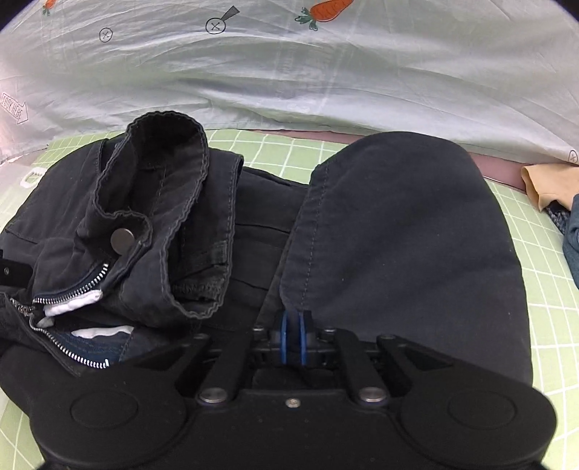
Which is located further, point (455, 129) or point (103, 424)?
point (455, 129)

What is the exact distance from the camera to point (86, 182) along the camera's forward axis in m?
0.17

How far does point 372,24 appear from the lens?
231 mm

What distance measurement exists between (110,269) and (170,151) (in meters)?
0.09

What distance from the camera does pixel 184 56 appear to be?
27.8cm

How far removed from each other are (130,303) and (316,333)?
91mm

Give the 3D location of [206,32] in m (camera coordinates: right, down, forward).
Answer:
(-0.117, -0.286, 0.252)

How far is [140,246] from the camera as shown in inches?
4.71

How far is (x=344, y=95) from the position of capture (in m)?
0.31

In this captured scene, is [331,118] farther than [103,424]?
Yes

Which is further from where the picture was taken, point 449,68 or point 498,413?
point 449,68

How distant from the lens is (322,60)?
0.913 ft

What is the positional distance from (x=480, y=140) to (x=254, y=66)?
32.8 cm

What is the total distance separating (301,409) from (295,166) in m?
0.28

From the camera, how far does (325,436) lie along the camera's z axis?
1.69 inches

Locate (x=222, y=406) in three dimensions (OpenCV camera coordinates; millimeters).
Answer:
(-16, 35, 51)

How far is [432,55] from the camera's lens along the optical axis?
24.3cm
